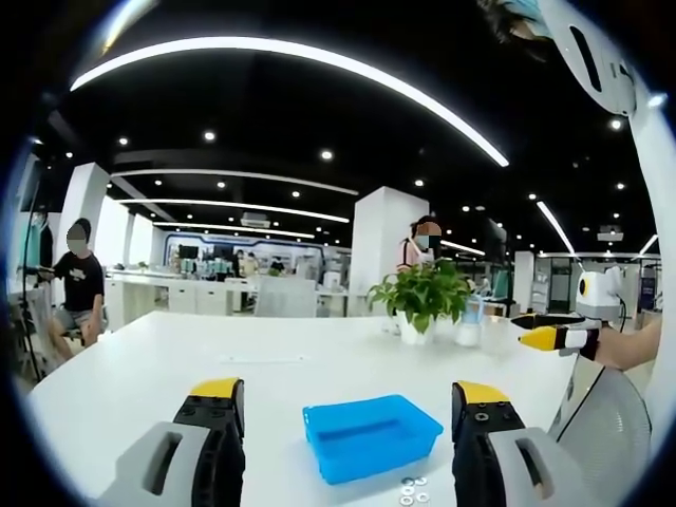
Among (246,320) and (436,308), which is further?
(246,320)

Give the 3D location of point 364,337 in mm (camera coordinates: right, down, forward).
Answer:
(60, 255, 899)

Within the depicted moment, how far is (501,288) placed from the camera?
1.718 meters

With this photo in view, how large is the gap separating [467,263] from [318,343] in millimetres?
4779

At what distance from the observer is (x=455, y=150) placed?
231.9 cm

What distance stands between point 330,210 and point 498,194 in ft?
11.662

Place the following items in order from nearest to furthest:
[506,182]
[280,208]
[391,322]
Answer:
[391,322], [506,182], [280,208]

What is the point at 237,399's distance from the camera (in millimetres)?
79

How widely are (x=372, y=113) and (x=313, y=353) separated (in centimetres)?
241.5

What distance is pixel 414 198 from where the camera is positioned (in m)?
3.484

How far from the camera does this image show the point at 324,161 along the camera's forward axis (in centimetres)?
300.5

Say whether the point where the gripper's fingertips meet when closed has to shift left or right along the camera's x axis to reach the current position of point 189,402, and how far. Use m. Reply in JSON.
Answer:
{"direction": "left", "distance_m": 0.072}

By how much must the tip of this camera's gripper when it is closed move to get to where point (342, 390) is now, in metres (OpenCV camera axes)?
(-0.021, 0.193, 0.329)

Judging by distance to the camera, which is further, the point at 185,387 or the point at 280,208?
the point at 280,208

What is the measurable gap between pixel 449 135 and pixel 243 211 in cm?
456.4

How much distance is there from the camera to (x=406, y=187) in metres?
3.498

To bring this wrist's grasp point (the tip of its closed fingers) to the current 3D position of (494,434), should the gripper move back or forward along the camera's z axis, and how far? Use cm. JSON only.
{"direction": "back", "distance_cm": 6.3}

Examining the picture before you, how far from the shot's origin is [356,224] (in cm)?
399.8

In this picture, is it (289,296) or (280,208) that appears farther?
(280,208)

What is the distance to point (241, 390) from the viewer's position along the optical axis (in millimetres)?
92

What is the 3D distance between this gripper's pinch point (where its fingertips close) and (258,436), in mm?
269

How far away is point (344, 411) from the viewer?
0.985 feet

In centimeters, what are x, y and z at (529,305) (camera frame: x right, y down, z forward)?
(443.2, 73.8, 417.5)

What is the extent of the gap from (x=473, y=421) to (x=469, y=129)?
96.11 inches

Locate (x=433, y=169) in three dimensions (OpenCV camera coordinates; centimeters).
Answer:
(122.8, -157.4, 286.7)

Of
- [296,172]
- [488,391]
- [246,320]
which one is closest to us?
[488,391]

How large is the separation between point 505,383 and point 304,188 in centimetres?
434.9
